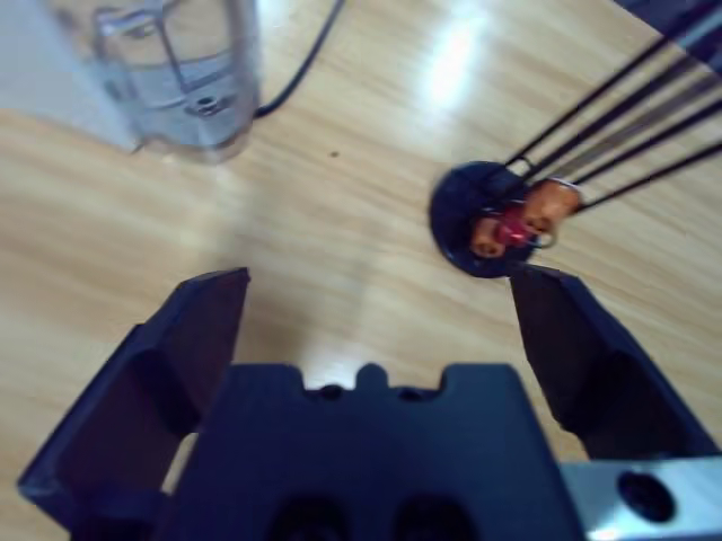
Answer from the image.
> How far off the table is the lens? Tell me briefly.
The camera is at 26.5 cm.
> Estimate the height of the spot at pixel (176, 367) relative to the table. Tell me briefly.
Its height is 18.2 cm.
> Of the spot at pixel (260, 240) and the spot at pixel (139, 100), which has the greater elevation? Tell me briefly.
It's the spot at pixel (139, 100).
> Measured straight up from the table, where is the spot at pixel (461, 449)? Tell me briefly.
It's 22.0 cm up.
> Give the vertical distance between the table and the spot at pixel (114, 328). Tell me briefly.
Its height is 0.0 cm.
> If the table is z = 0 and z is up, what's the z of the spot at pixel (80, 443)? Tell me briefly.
Its height is 19.9 cm.
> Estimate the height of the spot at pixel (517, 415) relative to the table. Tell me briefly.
It's 21.9 cm up.
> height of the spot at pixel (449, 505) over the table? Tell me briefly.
Its height is 22.3 cm.
